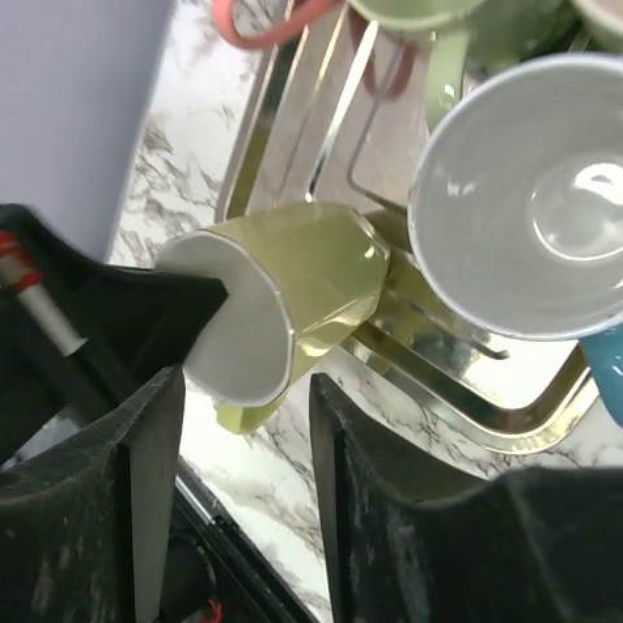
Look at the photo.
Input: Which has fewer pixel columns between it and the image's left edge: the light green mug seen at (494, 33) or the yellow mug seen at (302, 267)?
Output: the yellow mug
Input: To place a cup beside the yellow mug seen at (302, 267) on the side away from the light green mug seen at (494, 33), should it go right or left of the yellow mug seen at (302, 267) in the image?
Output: left
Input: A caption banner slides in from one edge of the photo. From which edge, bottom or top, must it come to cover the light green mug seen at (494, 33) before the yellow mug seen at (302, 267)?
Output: top
